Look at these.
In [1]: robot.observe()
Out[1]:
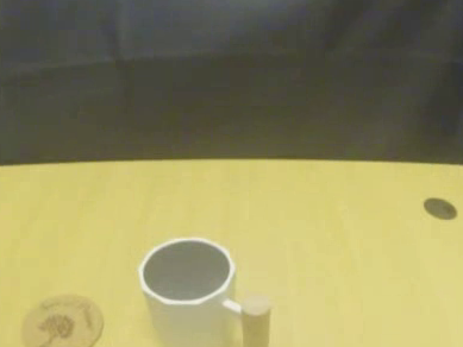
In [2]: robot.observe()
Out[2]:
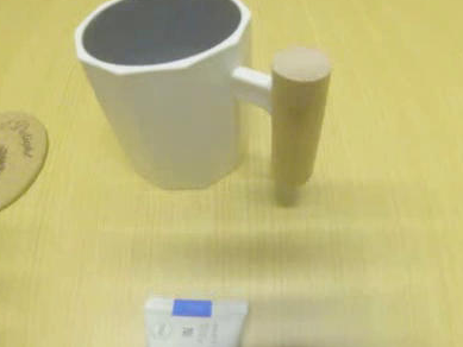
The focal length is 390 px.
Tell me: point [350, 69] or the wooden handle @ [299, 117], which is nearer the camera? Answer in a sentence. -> That's the wooden handle @ [299, 117].
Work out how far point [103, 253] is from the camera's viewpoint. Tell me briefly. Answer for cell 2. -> Looks like 8.0 inches.
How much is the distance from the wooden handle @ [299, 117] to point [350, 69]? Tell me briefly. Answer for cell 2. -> Around 6.7 inches.
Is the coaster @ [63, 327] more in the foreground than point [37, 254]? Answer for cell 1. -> yes
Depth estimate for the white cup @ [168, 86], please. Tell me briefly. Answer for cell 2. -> About 6.2 inches.
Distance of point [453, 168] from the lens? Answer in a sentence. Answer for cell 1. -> It's roughly 25.1 inches from the lens.
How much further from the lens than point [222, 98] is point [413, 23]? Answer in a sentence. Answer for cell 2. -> Point [413, 23] is 6.3 inches farther back.
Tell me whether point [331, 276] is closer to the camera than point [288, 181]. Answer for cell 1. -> yes
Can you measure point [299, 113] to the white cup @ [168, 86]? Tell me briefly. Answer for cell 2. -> ~2.2 inches
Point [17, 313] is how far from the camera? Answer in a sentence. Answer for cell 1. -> Point [17, 313] sits about 13.9 inches away.
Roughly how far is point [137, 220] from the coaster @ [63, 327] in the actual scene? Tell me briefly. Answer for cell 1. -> Looks like 8.3 inches.
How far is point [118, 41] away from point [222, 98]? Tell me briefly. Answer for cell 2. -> ~2.9 inches
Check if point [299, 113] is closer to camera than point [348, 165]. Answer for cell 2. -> yes
